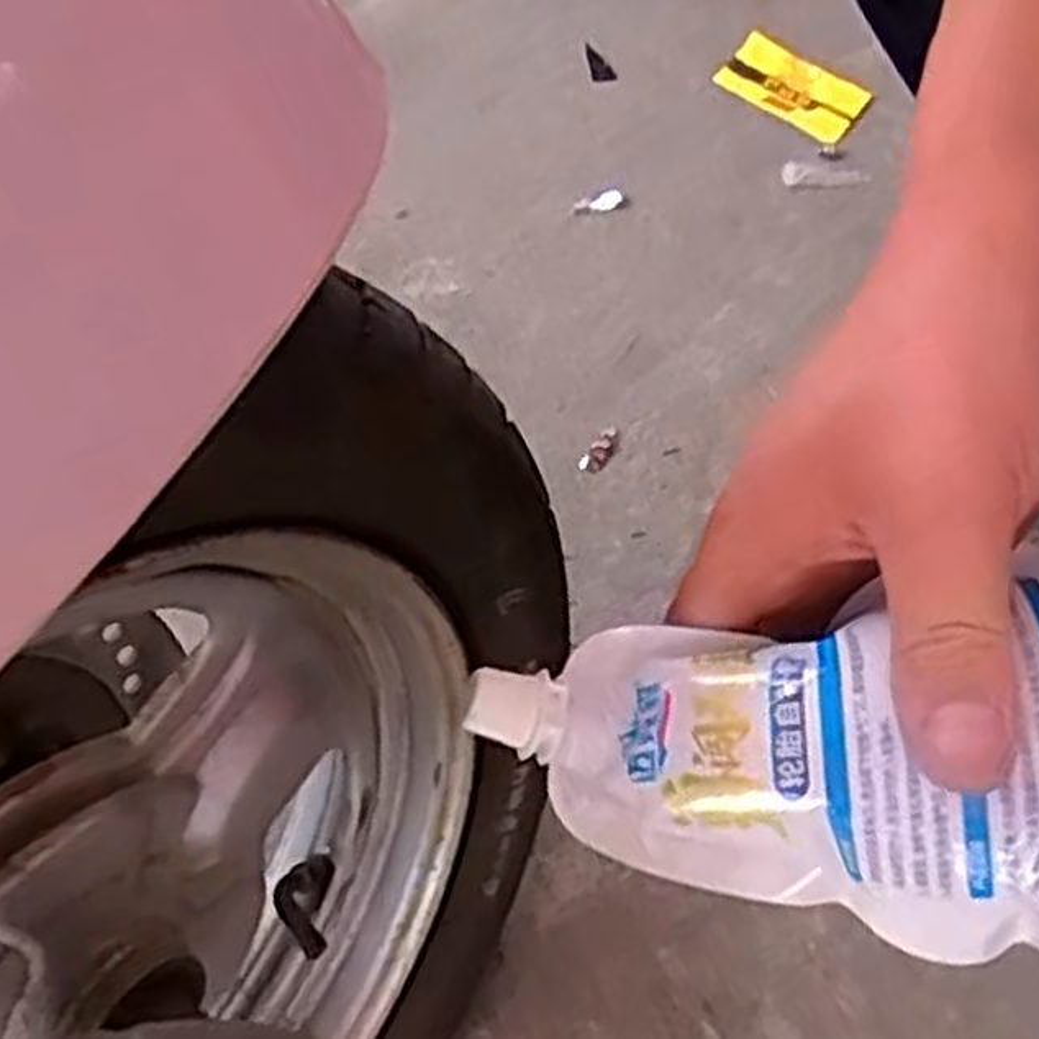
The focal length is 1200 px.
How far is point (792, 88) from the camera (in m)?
0.75
